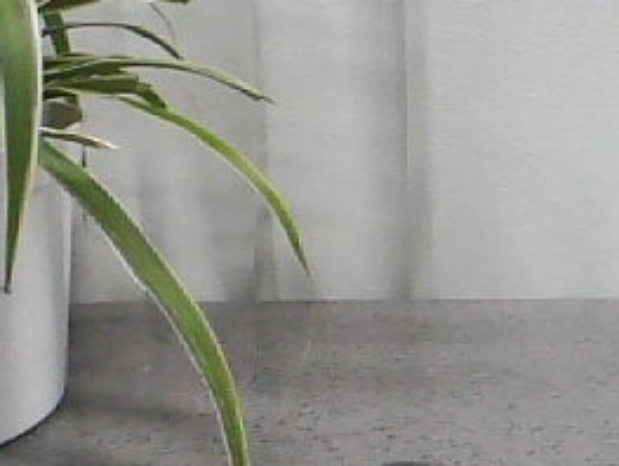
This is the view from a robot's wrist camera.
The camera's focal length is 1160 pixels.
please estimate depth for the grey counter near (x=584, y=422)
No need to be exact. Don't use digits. twenty inches
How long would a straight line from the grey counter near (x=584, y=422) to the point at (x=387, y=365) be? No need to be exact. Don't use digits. four inches
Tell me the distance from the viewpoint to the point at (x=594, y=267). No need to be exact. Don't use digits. twenty-six inches
